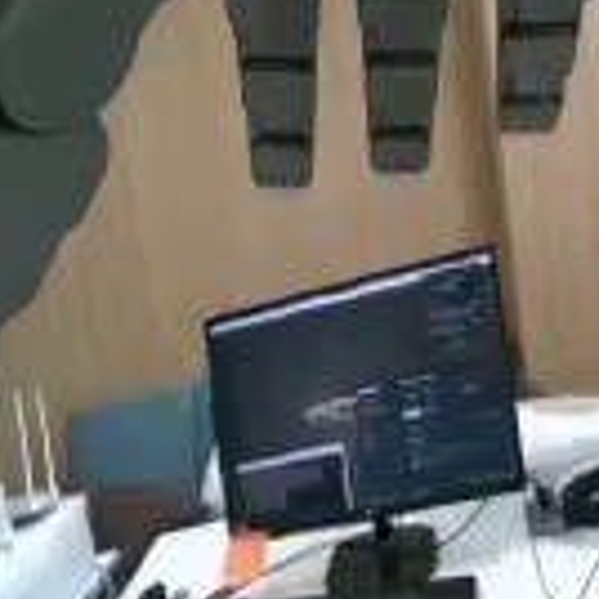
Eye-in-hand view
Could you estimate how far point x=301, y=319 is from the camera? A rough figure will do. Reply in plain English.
1.1 m or so.
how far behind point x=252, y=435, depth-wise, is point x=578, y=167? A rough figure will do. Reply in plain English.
Close to 1.3 m.
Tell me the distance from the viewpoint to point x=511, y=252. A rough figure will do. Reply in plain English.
2.5 m, roughly.
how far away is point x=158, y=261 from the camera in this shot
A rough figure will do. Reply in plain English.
Approximately 2.9 m.
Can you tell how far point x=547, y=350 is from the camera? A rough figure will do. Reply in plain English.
That's 2.5 m.
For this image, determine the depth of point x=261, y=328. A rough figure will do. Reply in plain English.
I'd estimate 1.1 m.
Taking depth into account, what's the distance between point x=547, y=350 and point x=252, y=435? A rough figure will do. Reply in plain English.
Looks like 1.8 m.
